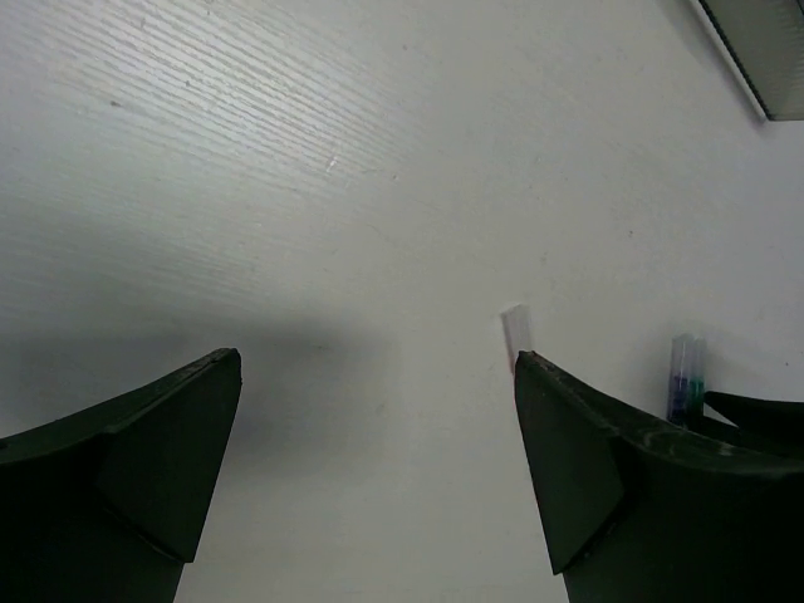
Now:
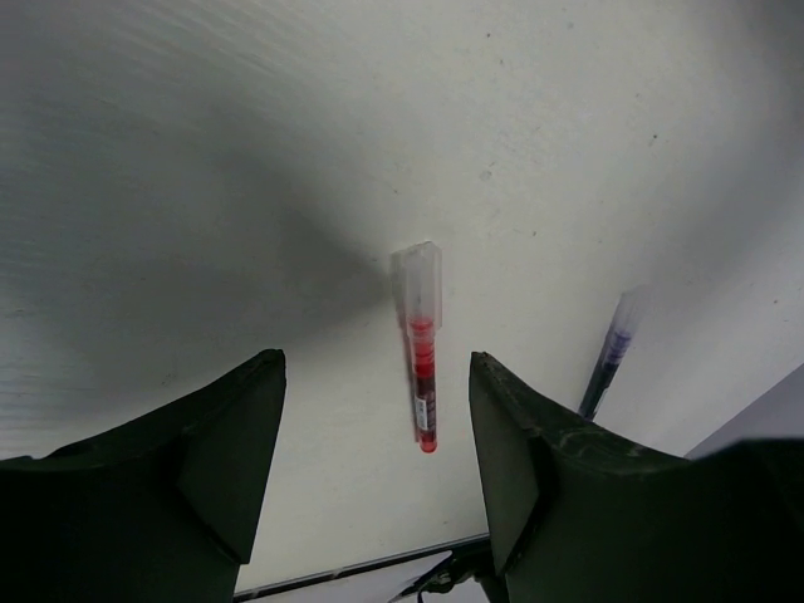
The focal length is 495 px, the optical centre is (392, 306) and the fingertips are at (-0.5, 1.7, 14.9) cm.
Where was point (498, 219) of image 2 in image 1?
[556, 288]
